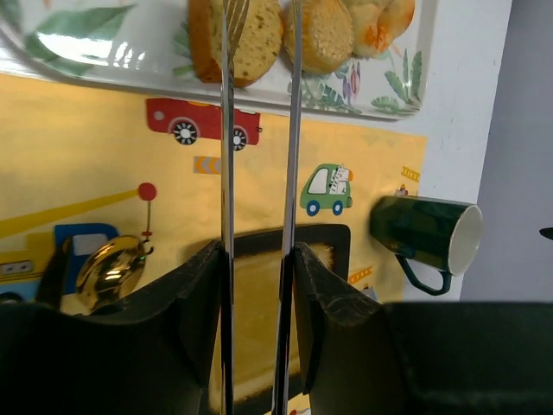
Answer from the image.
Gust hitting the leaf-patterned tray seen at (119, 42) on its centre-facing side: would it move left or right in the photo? Left
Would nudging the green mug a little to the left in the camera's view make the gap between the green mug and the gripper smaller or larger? Smaller
